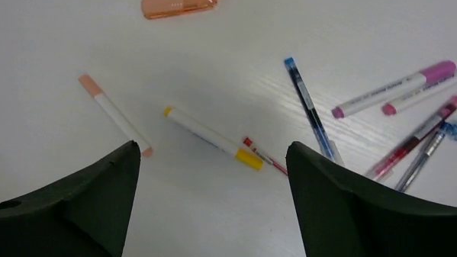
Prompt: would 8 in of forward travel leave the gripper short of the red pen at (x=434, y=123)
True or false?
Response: False.

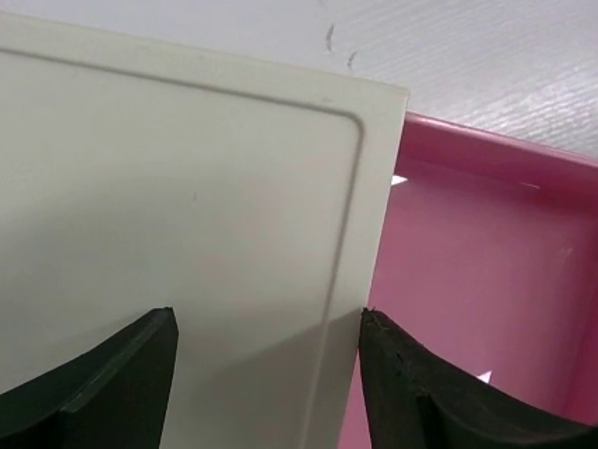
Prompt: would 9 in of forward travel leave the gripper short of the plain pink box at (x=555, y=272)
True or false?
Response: False.

